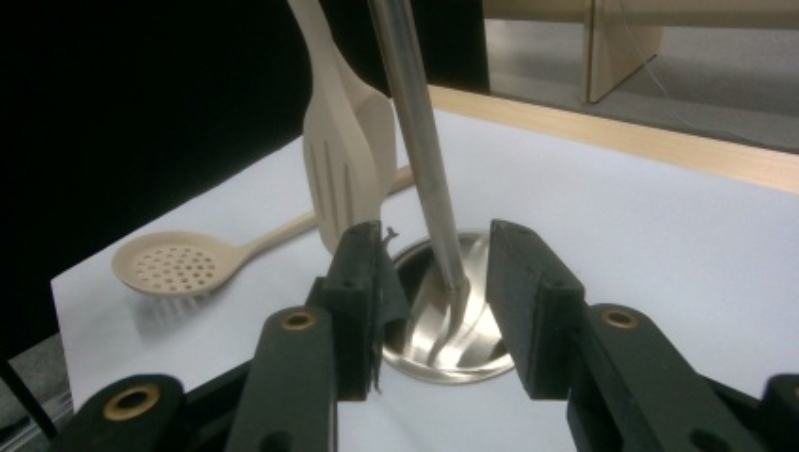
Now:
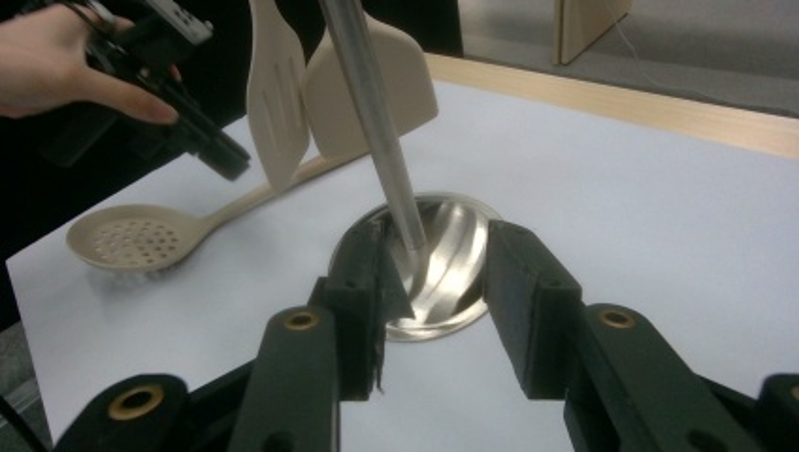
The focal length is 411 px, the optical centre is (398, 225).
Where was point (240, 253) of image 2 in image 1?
[275, 283]
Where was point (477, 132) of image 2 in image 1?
[515, 170]
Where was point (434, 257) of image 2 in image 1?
[471, 296]
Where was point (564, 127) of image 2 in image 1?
[604, 167]
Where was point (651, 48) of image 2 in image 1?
[681, 88]
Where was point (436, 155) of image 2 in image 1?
[473, 192]
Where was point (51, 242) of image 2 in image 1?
[96, 264]
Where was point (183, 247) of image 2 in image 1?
[220, 275]
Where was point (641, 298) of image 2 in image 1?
[697, 350]
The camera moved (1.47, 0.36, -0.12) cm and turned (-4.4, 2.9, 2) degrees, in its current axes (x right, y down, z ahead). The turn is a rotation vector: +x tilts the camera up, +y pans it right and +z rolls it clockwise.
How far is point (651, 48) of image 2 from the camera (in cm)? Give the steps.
Match in image 1: (681, 88)
Lens distortion: small
Corrected for the turn = (681, 88) rotated by (4.4, -2.9, -2) degrees = (654, 48)
Disparity in x = 654 − 651 = 3 px, too small to triangulate
Depth by eye ≈ 165.6 cm
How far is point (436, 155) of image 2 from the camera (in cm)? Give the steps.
Match in image 1: (473, 192)
Lens distortion: small
Corrected for the turn = (473, 192) rotated by (4.4, -2.9, -2) degrees = (451, 158)
Disparity in x = 451 − 436 = 15 px
Pixels from centre = 451 − 398 = 53 px
Depth = (focal length × move right − pixels from centre × move ahead) ÷ disparity = (411 × 1.47 − 53 × (-0.12)) ÷ 15 = (604.17 − (-6.36)) ÷ 15 = 610.53 ÷ 15 = 40.7 cm
